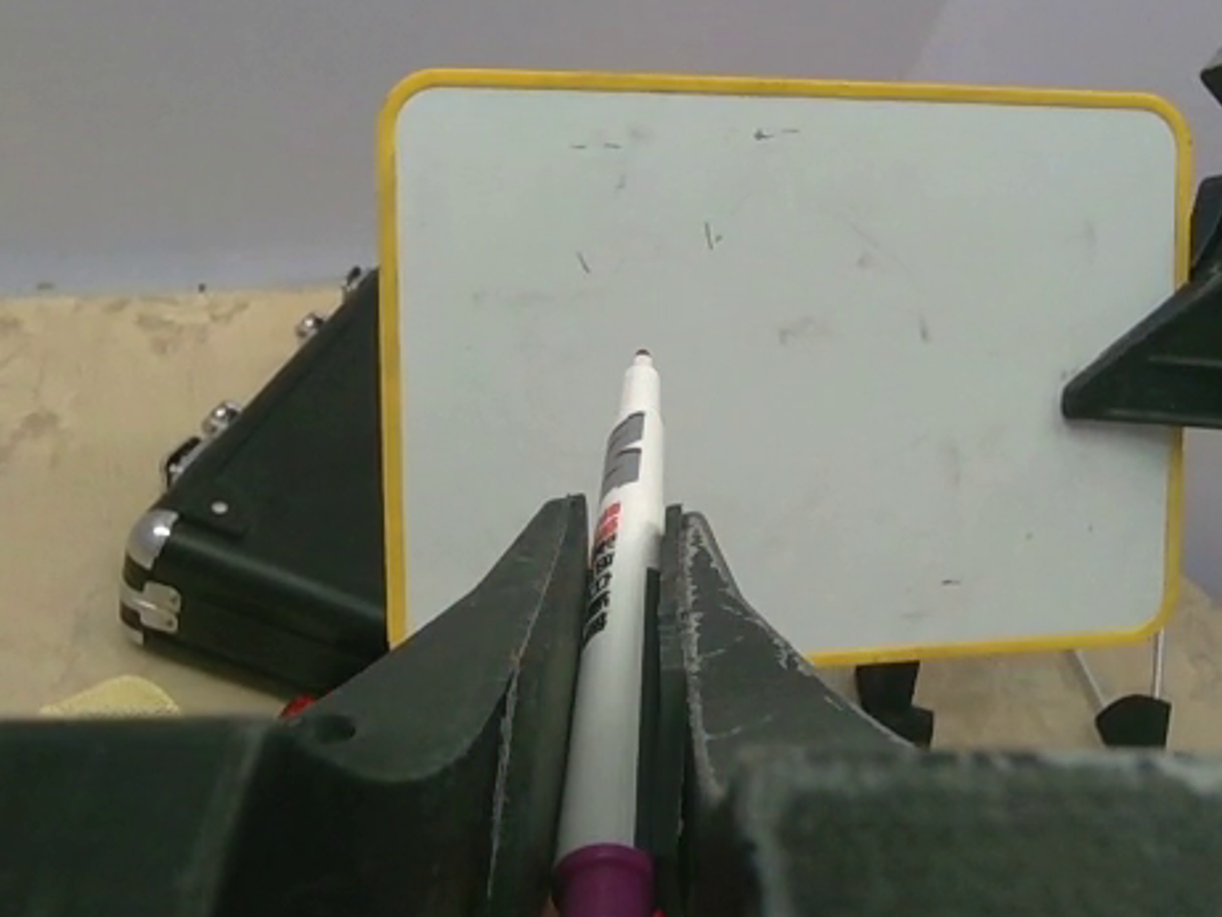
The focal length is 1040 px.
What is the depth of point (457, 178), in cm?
34.6
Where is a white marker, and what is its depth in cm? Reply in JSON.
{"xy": [603, 875], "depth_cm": 8.5}
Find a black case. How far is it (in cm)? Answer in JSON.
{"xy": [255, 552], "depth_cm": 37.9}
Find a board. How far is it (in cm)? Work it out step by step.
Location: (868, 274)
Opposite edges: (383, 359), (1064, 380)
Span in the image = sqrt((1064 - 383)^2 + (380 - 359)^2) = 681 px
True span: about 24.8 cm
Depth = focal length * true span / span in the image = 1040 * 24.8 / 681 = 37.9 cm
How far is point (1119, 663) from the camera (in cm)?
61.7
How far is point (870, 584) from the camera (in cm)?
38.1
